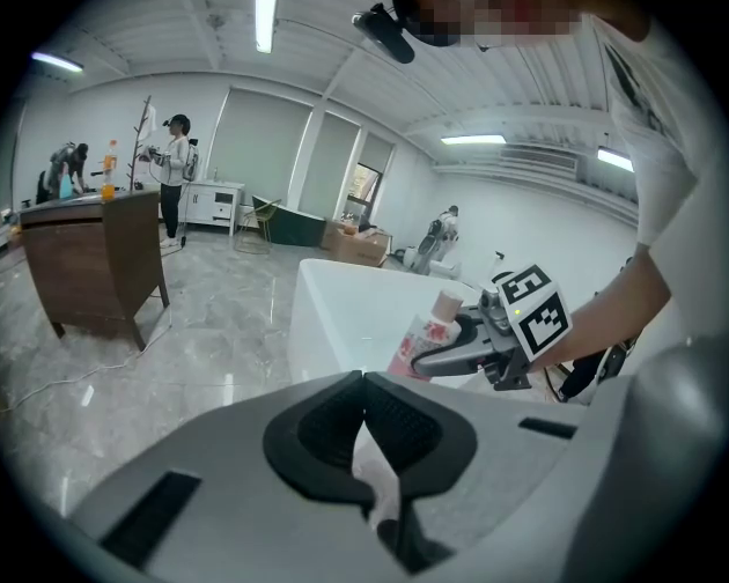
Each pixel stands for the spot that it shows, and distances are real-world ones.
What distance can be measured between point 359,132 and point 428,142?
1.558m

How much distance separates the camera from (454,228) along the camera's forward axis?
3.591m

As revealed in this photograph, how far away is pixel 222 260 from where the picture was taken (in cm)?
161.1

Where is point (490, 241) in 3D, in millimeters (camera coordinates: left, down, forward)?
(-2495, -995, 2955)

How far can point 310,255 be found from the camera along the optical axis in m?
2.661

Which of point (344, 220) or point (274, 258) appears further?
point (344, 220)

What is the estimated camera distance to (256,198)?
2.174 m

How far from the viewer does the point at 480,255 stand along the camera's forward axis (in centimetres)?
313.6

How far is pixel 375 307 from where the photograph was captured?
3.493 feet

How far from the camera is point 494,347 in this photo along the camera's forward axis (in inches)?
6.55

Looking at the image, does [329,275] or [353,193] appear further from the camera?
[353,193]

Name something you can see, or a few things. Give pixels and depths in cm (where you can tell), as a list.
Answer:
- bottle [425, 337]: 20.3 cm
- tub [340, 302]: 92.0 cm
- wooden desk [94, 256]

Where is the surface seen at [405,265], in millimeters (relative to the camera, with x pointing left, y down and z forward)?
(-991, -630, 4113)

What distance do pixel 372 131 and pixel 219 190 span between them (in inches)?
120.28

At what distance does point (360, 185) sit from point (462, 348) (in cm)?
413.0

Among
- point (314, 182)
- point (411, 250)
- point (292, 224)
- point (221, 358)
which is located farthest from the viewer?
point (411, 250)

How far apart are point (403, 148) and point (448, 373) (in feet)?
15.032

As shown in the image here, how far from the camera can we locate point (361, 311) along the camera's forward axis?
1041 mm
